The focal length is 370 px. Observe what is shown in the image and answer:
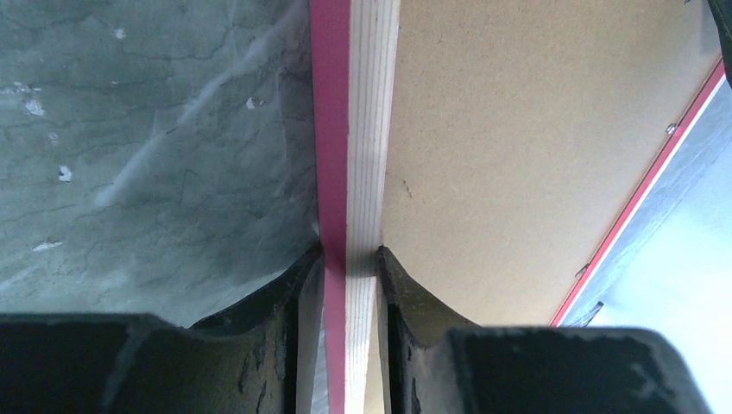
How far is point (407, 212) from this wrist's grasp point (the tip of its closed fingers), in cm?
3.2

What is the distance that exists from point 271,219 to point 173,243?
31mm

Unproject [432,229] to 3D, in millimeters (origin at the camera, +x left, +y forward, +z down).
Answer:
(-33, 182, 10)

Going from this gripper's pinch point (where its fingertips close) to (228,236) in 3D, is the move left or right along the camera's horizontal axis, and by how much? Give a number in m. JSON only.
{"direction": "left", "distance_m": 0.039}

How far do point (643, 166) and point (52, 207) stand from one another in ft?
1.277

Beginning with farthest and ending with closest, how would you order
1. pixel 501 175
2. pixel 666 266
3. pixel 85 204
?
pixel 666 266 → pixel 501 175 → pixel 85 204

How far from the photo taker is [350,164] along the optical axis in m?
0.113

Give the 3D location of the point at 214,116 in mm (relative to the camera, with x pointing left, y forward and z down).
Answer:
(40, 98, -25)

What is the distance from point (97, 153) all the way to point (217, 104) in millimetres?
30

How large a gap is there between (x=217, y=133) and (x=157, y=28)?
0.092 feet

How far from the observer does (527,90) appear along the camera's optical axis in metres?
0.161

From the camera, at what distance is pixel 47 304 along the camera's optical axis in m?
0.100

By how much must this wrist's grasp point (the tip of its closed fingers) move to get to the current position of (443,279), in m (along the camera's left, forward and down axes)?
(-0.052, 0.071, 0.024)

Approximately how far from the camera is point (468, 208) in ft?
0.623

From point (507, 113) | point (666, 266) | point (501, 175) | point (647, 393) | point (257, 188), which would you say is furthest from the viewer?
point (666, 266)

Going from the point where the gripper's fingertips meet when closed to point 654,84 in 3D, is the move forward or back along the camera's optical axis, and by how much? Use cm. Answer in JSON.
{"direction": "forward", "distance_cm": 8.3}

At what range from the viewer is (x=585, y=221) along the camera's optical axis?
0.313 meters

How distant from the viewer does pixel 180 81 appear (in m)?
0.088

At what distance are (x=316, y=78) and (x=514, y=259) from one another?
21.4 centimetres

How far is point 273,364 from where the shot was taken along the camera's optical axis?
0.067 meters

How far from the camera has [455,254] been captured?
0.692 ft

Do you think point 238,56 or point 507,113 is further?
point 507,113

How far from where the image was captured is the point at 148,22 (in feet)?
0.258

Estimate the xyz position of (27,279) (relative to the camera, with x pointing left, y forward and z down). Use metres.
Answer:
(0.086, 0.093, 0.018)

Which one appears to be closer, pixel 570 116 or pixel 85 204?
pixel 85 204

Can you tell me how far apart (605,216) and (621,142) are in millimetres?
108

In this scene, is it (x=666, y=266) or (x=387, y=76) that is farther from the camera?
(x=666, y=266)
